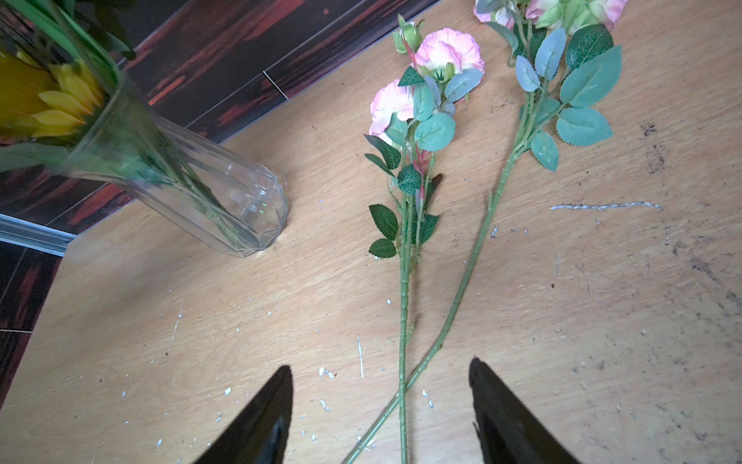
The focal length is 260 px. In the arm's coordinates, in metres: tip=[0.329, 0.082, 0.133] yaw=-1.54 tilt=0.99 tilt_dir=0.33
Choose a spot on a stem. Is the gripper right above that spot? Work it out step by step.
Stem: at (519, 149)
Spot straight below the gripper: (444, 374)
Gap right in the picture ≈ 0.085 m
Gap up in the picture ≈ 0.159 m
Picture right, in the arm's axes = (cos(yaw), sin(yaw)) = (cos(-1.54), sin(-1.54)) = (0.031, -1.000)
Picture up, in the arm's axes = (-sin(yaw), cos(yaw)) = (1.000, 0.031)
Move = gap right × picture right + gap up × picture up = 0.085 × (0.031, -1.000) + 0.159 × (1.000, 0.031) = (0.162, -0.080) m
Goal = tip + move = (0.329, 0.082) + (0.162, -0.080) = (0.491, 0.002) m
Distance to move = √(0.162² + (-0.080)²) = 0.181 m
Lined up (within 0.02 m)? 0.181 ≥ 0.02, so no
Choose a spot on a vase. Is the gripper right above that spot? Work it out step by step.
Vase: at (215, 192)
Spot straight below the gripper: (444, 374)
Gap right in the picture ≈ -0.205 m
Gap up in the picture ≈ 0.156 m
Picture right, in the arm's axes = (cos(yaw), sin(yaw)) = (cos(-1.54), sin(-1.54)) = (0.031, -1.000)
Picture up, in the arm's axes = (-sin(yaw), cos(yaw)) = (1.000, 0.031)
Move = gap right × picture right + gap up × picture up = -0.205 × (0.031, -1.000) + 0.156 × (1.000, 0.031) = (0.150, 0.210) m
Goal = tip + move = (0.329, 0.082) + (0.150, 0.210) = (0.479, 0.292) m
Distance to move = √(0.150² + 0.210²) = 0.258 m
Lined up (within 0.02 m)? 0.258 ≥ 0.02, so no
